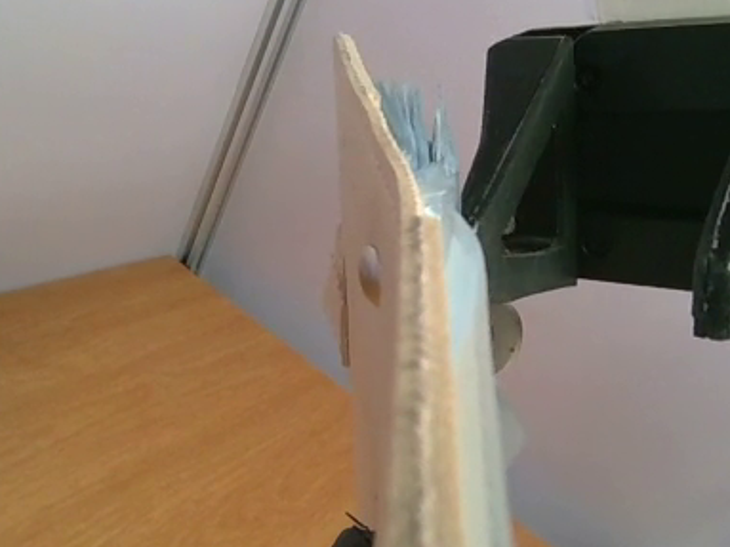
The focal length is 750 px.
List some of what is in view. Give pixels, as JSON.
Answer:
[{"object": "holder", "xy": [427, 481]}]

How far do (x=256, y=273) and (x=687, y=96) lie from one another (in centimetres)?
84.9

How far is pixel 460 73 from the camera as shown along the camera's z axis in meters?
0.816

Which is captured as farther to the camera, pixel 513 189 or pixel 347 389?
pixel 347 389

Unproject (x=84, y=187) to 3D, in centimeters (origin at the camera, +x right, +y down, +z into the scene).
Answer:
(-30.0, -9.1, 81.4)

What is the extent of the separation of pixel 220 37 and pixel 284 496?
0.509 m

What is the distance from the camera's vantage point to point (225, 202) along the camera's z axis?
39.30 inches

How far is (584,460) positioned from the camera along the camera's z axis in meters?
0.823

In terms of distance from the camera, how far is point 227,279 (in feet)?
3.356

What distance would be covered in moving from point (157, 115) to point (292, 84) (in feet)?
0.559

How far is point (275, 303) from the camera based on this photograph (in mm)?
990

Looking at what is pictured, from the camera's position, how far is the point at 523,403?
2.773 ft

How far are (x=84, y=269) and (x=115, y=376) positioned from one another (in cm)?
18.6

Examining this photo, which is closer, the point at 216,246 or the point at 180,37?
the point at 180,37

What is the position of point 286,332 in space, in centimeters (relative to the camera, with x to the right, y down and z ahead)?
(-10.2, 7.9, 98.9)

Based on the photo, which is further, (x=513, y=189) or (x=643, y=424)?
(x=643, y=424)

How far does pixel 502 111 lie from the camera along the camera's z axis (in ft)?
0.559

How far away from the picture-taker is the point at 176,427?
72.8 centimetres
